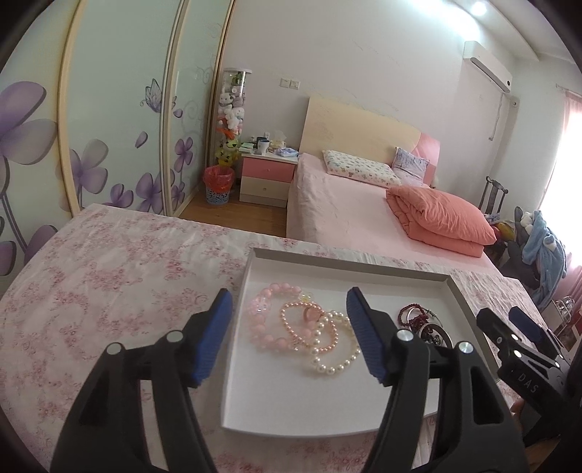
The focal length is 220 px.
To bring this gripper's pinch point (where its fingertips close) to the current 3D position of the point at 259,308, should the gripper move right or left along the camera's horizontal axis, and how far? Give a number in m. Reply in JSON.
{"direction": "left", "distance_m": 0.032}

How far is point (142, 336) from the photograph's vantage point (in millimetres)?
174

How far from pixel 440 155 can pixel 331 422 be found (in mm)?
2744

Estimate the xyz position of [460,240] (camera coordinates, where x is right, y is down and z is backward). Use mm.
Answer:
(1016, 19, -1049)

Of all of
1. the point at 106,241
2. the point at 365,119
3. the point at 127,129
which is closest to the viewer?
the point at 106,241

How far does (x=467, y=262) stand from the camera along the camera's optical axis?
1.040 m

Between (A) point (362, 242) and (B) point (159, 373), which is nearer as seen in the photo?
(B) point (159, 373)

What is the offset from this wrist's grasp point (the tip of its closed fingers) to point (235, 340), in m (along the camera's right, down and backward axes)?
(-0.051, 0.060, -0.057)

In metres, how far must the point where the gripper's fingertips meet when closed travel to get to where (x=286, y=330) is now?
0.101

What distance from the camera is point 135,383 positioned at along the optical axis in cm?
5.0

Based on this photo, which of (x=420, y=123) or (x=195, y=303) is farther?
(x=420, y=123)

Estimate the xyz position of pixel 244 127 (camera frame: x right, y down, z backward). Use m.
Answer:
(-0.430, -1.044, -1.921)

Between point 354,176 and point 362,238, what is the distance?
32.00 inches

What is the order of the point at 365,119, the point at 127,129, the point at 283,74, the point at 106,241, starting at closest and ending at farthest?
the point at 106,241 → the point at 127,129 → the point at 283,74 → the point at 365,119

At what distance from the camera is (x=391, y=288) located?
0.300 metres

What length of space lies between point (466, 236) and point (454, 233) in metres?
0.120

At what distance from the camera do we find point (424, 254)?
102.3 centimetres

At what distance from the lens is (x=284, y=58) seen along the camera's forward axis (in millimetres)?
1544

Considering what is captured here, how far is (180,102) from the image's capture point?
1.178 metres

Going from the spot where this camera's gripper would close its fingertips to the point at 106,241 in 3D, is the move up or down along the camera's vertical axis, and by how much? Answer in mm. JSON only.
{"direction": "up", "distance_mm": 28}

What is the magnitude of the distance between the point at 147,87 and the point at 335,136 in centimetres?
162.3

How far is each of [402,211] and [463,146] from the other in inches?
69.81

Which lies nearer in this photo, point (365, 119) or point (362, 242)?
point (362, 242)

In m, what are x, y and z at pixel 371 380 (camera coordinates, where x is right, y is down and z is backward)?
(0.084, 0.146, -0.183)

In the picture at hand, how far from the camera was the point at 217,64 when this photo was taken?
58.74 inches

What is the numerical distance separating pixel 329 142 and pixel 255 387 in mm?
2076

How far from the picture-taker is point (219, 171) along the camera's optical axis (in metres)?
1.827
